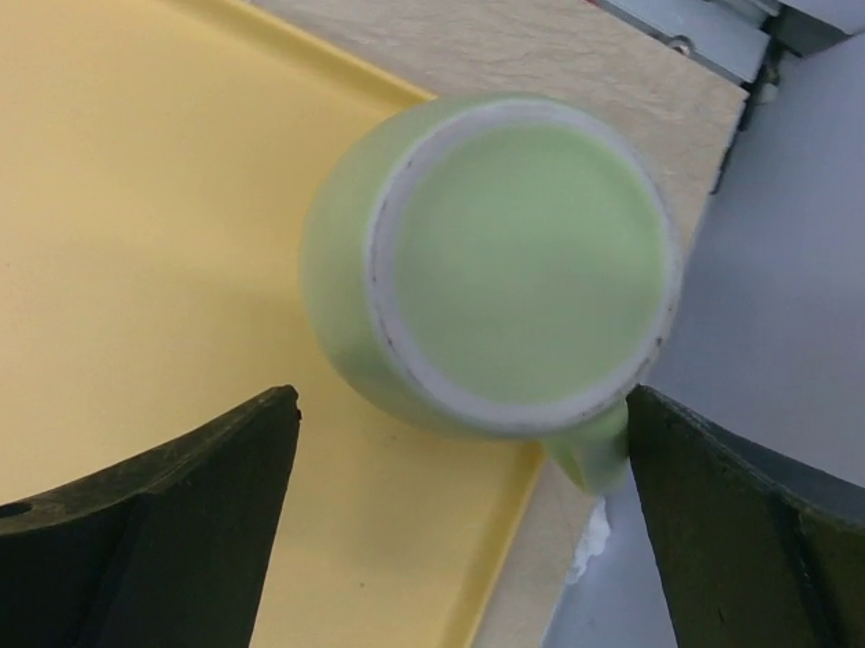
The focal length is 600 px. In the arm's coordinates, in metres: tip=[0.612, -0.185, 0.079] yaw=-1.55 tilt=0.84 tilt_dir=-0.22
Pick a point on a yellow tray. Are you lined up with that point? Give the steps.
Yellow tray: pixel (112, 123)
Going straight down, the gripper lands at: (413, 401)
Offset right in the picture ≈ -0.090 m
Offset up in the picture ≈ 0.084 m
Picture right, in the arm's axes = (cos(yaw), sin(yaw)) = (cos(-1.55), sin(-1.55)) = (0.021, -1.000)
Picture up, in the arm's axes = (-sin(yaw), cos(yaw)) = (1.000, 0.021)
Move = offset right × picture right + offset up × picture up = -0.090 × (0.021, -1.000) + 0.084 × (1.000, 0.021) = (0.082, 0.092) m
Target = tip + move = (0.612, -0.185) + (0.082, 0.092) = (0.694, -0.093) m
Distance to move = √(0.082² + 0.092²) = 0.123 m
Lined up (within 0.02 m)? 0.123 ≥ 0.02, so no
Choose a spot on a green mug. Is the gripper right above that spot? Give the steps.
Green mug: pixel (493, 257)
Going straight down, the gripper lands at: (413, 401)
Offset right in the picture ≈ -0.006 m, after correcting for the viewing angle (in raw pixels, the point is right of the landing spot)
Offset up in the picture ≈ 0.037 m
Picture right, in the arm's axes = (cos(yaw), sin(yaw)) = (cos(-1.55), sin(-1.55)) = (0.021, -1.000)
Picture up, in the arm's axes = (-sin(yaw), cos(yaw)) = (1.000, 0.021)
Move = offset right × picture right + offset up × picture up = -0.006 × (0.021, -1.000) + 0.037 × (1.000, 0.021) = (0.037, 0.007) m
Target = tip + move = (0.612, -0.185) + (0.037, 0.007) = (0.649, -0.178) m
Distance to move = √(0.037² + 0.007²) = 0.038 m
Lined up (within 0.02 m)? 0.038 ≥ 0.02, so no
